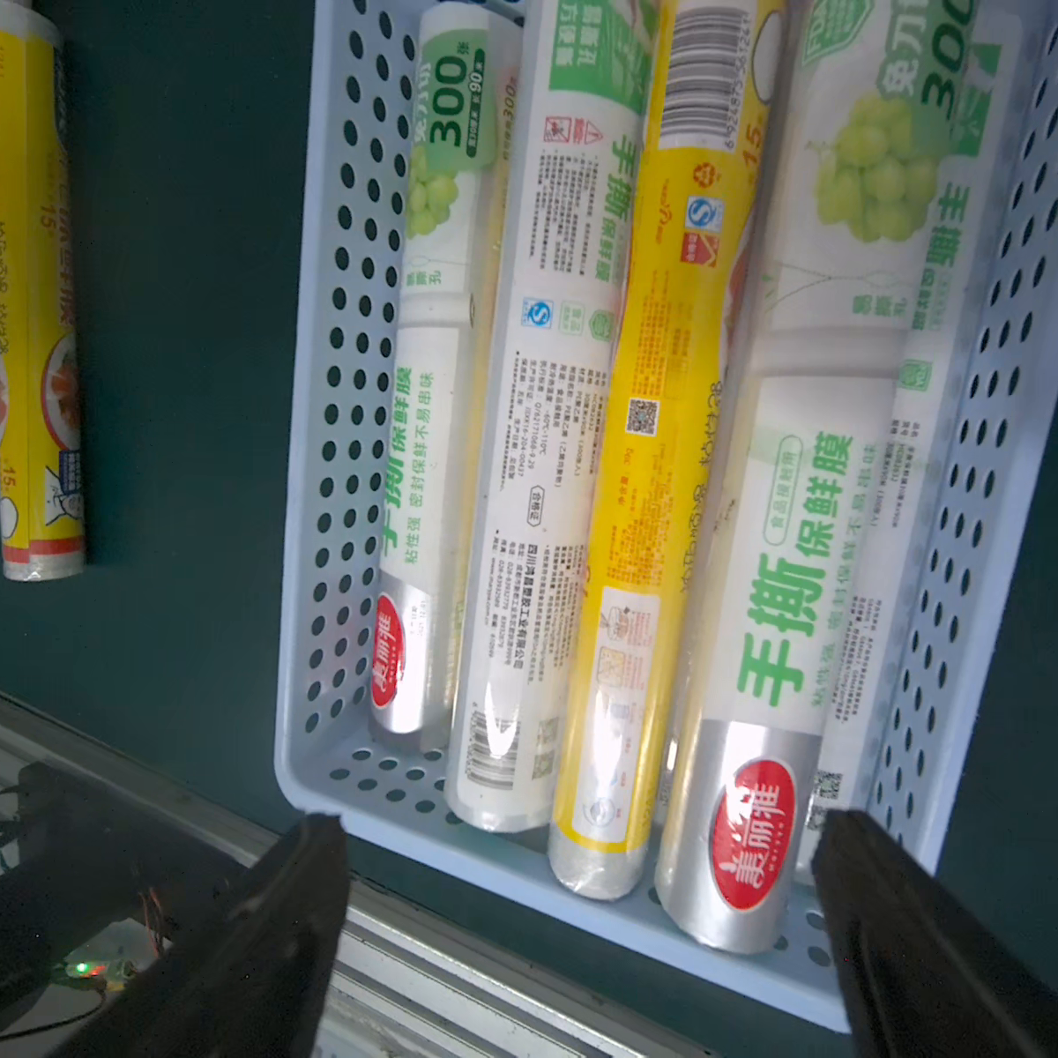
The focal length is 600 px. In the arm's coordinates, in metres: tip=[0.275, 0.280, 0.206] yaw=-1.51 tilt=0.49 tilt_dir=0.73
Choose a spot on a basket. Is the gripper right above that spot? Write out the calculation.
Basket: at (338, 773)
Going straight down, the gripper lands at: (691, 645)
Offset right in the image ≈ -0.159 m
Offset up in the image ≈ -0.072 m
Image right, in the arm's axes = (cos(yaw), sin(yaw)) = (cos(-1.51), sin(-1.51)) = (0.061, -0.998)
Image up, in the arm's axes = (-sin(yaw), cos(yaw)) = (0.998, 0.061)
Move = offset right × image right + offset up × image up = -0.159 × (0.061, -0.998) + (-0.072) × (0.998, 0.061) = (-0.082, 0.154) m
New position = tip + move = (0.275, 0.280) + (-0.082, 0.154) = (0.193, 0.434) m
Distance to move = √((-0.082)² + 0.154²) = 0.174 m
Lined up (within 0.02 m)? 0.174 ≥ 0.02, so no
